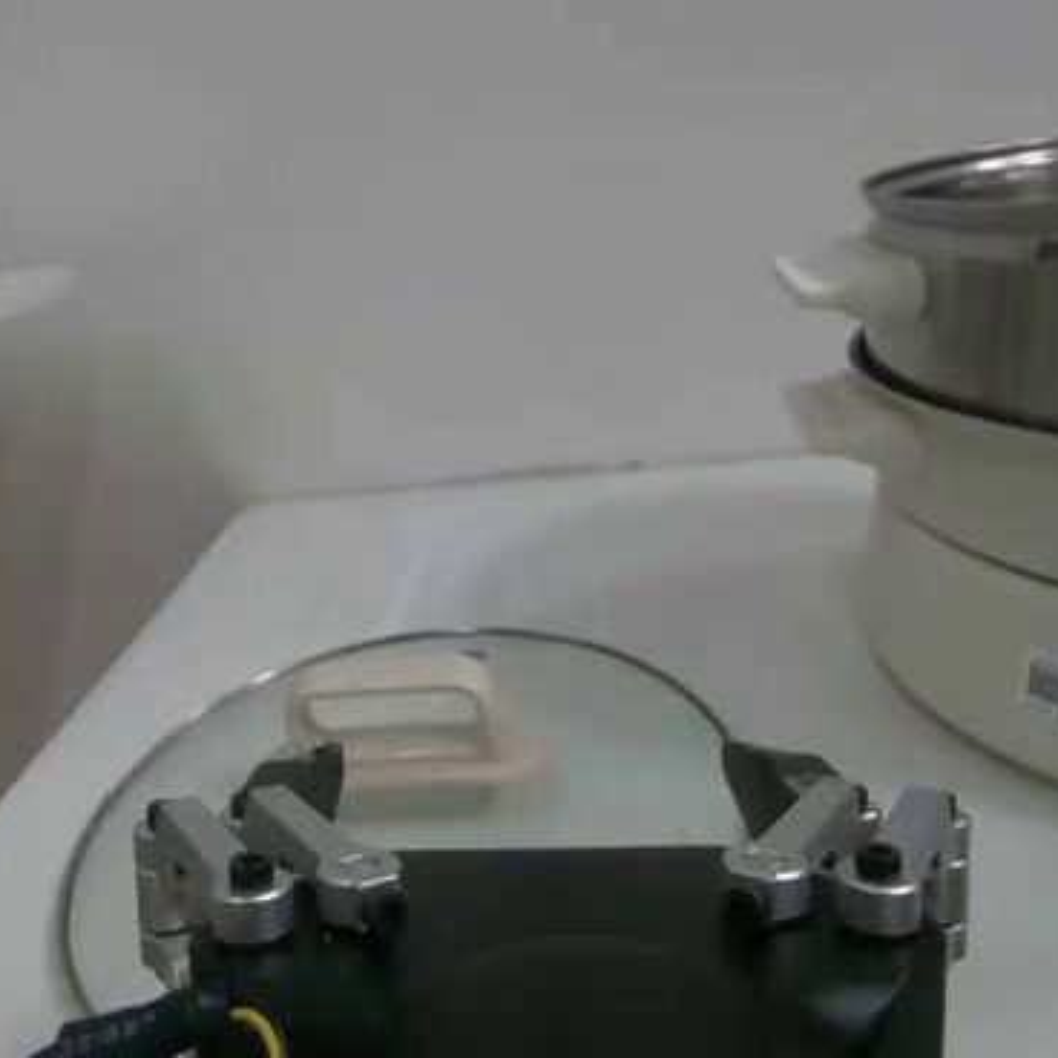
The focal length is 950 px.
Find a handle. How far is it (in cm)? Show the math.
Location: (852, 277)
Opposite edges: (786, 281), (924, 281)
Size in pixels = 924 - 786 = 138 px
Actual size ~ 5.1 cm
Distance from the camera = focal length * actual size / size in pixels = 950 * 5.1 / 138 = 35.1 cm
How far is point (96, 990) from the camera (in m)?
0.333
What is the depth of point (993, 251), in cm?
30.9
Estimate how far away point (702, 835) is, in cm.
36.4
